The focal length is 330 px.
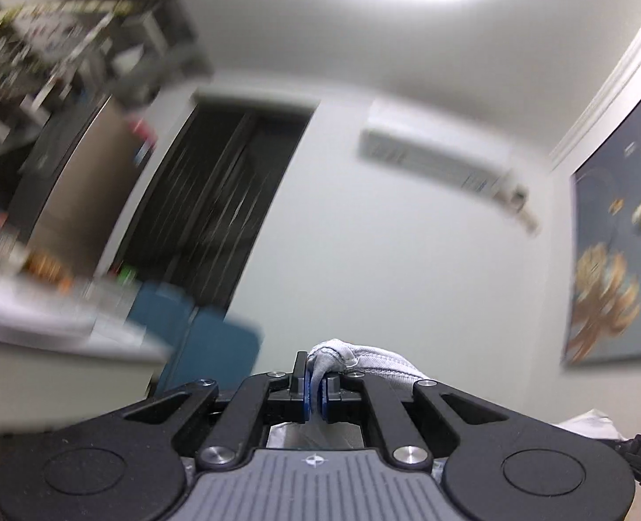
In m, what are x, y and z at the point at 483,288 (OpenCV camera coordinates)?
(0.818, 0.130, 1.503)

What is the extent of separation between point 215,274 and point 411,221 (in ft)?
3.505

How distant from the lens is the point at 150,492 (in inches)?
1.60

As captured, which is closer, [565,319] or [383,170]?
[565,319]

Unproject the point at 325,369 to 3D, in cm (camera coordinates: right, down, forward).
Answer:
(0.2, 4.2, 12.3)

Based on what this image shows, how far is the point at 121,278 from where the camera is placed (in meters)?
1.662

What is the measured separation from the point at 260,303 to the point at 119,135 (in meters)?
1.294

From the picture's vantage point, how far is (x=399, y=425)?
0.068 metres

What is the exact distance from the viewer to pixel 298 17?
1437mm

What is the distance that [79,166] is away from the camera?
1.358 meters

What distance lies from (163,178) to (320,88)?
1.191 metres

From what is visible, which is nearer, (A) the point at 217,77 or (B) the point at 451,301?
(B) the point at 451,301

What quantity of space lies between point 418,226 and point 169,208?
57.70 inches

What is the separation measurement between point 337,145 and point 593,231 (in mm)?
1426

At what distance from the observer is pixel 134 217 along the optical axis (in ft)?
6.138

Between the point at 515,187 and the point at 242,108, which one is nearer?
the point at 515,187

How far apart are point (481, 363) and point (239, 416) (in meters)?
1.599

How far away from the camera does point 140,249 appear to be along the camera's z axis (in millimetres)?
1802

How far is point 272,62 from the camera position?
6.037 feet

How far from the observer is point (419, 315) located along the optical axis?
148.7 cm

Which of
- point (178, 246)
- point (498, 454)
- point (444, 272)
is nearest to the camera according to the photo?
point (498, 454)

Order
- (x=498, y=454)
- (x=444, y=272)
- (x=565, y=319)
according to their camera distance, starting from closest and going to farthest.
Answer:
(x=498, y=454) < (x=565, y=319) < (x=444, y=272)

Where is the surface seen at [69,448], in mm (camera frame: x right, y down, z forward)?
(-53, 39, 45)
